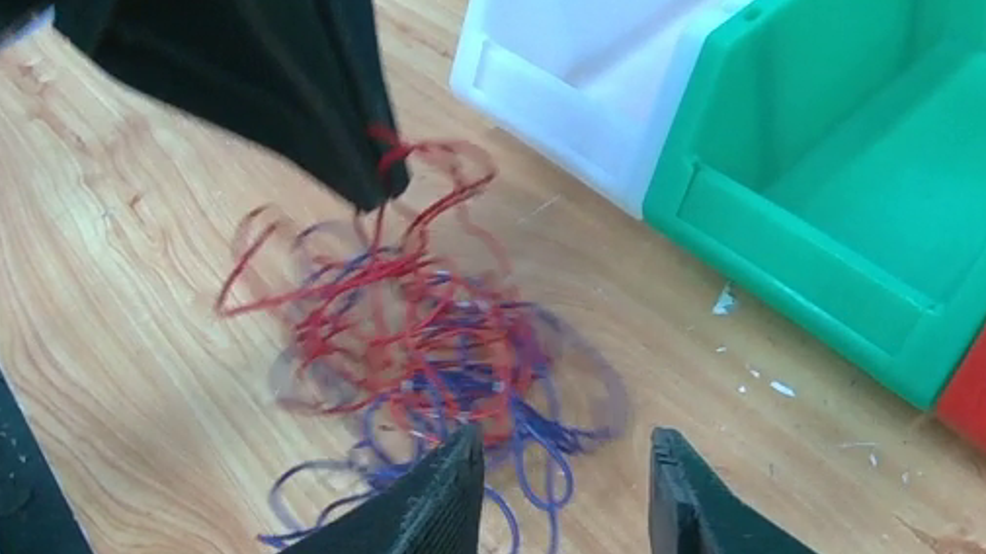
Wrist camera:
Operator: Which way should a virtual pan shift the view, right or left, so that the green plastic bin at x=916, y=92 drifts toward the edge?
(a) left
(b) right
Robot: a
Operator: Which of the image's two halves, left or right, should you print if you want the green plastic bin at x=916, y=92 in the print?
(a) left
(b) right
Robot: b
